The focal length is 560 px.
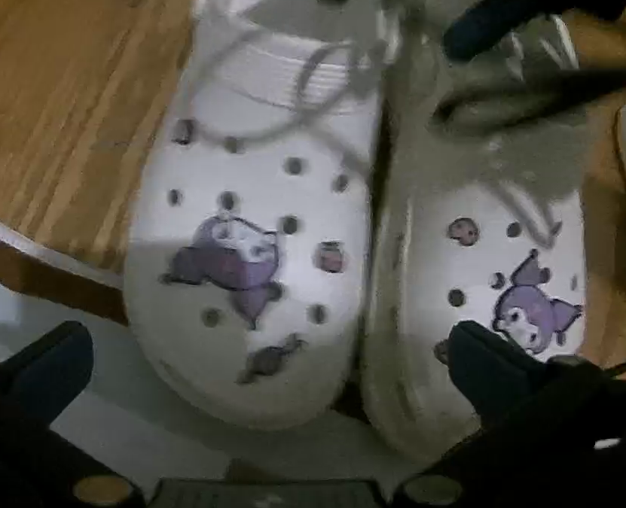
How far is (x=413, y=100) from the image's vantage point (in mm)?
234

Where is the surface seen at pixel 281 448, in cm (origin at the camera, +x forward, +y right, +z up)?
(24.8, -1.3, -8.9)

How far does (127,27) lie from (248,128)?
0.429ft

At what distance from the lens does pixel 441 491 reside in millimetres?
65

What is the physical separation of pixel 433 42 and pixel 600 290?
0.598 ft

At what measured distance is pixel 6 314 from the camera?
0.781 feet

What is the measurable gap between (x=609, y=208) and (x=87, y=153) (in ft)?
1.013

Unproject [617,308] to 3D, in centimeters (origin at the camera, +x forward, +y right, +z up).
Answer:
(30.9, 18.5, -3.6)

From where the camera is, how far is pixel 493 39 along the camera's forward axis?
0.196 metres

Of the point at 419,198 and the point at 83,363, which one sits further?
the point at 419,198

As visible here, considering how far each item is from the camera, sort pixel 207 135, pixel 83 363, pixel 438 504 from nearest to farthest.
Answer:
pixel 438 504
pixel 83 363
pixel 207 135

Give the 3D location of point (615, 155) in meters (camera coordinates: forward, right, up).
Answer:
(0.338, 0.203, 0.061)

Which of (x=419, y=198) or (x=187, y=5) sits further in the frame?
(x=187, y=5)

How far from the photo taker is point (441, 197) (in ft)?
0.755

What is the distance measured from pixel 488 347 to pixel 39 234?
0.719 ft

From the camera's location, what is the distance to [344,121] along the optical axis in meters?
0.229

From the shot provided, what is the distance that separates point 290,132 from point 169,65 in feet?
0.360

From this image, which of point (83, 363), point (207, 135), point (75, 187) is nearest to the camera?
point (83, 363)

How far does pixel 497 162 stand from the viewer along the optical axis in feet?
0.754

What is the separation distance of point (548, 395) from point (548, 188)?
0.166m

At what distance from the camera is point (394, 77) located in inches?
9.41

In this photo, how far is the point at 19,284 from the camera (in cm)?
24.5
